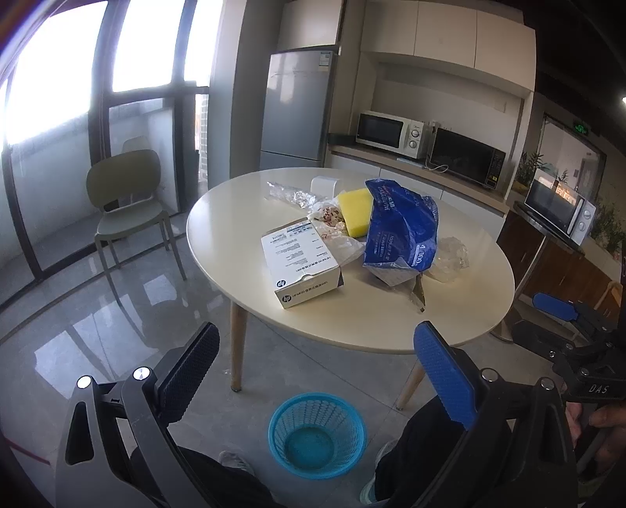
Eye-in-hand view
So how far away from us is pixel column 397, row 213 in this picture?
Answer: Looks like 28.0 cm.
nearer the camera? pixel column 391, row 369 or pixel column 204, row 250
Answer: Looks like pixel column 204, row 250.
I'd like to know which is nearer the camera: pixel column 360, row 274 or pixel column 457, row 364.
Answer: It's pixel column 457, row 364.
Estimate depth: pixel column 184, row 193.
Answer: Roughly 187.0 cm from the viewpoint.
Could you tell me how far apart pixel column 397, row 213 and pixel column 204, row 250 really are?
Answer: Estimated: 26.9 cm.
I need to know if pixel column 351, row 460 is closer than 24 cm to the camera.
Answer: nope
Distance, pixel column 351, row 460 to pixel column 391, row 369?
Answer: I'd say 55.1 cm.
